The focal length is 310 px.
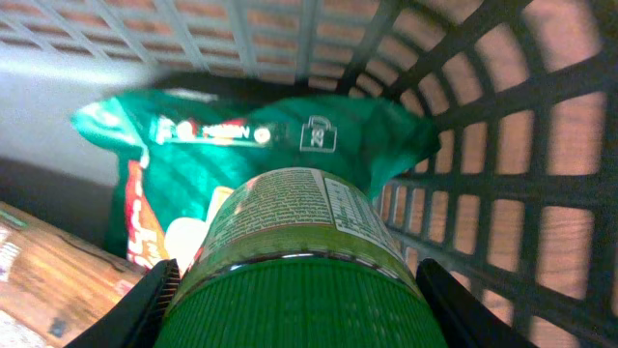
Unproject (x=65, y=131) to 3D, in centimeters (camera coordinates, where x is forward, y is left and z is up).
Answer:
(24.5, 19.0, 3.2)

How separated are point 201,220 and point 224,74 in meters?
0.12

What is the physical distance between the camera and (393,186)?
0.21 m

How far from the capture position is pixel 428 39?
0.14m

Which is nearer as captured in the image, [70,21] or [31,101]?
[70,21]

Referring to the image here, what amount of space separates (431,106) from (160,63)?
0.18 metres

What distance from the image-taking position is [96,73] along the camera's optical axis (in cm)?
24.3

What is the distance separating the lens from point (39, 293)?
0.18 meters

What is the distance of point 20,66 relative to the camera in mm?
243

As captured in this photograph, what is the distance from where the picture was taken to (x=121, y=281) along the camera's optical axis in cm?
18.5

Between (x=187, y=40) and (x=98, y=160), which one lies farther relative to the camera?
(x=98, y=160)

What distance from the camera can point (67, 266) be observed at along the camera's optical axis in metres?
0.19

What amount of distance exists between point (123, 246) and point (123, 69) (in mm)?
135

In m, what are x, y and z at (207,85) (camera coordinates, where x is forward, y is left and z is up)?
(0.232, 0.073, 0.064)

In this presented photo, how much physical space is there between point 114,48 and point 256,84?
0.10m

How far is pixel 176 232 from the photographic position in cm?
16.7

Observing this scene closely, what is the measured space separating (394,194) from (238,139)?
0.11 metres

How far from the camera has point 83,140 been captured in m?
0.24

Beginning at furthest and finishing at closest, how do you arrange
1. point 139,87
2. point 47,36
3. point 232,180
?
point 139,87
point 47,36
point 232,180

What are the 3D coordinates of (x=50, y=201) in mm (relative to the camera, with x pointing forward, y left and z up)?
(243, 201, -23)

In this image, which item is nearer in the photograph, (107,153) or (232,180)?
(232,180)

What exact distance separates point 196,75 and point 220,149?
0.10m

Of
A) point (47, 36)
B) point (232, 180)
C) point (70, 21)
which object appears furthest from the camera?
point (47, 36)
